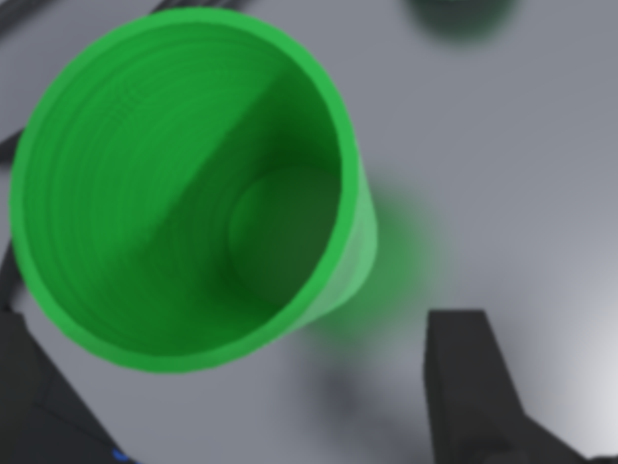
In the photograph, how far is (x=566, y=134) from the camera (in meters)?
0.22

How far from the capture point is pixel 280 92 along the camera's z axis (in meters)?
0.18

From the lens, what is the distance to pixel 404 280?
0.754ft

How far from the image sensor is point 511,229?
0.22m

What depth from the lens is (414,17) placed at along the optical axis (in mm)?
239

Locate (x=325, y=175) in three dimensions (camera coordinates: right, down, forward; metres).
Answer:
(0.005, -0.018, 0.235)

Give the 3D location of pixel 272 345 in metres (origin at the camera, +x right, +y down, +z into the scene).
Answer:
(-0.011, 0.034, 0.237)

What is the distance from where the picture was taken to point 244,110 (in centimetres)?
19.4

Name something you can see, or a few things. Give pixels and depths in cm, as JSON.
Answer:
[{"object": "cup", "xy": [189, 193], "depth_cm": 21.3}]

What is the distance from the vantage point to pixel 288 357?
0.23 meters

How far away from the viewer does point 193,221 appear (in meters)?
0.22
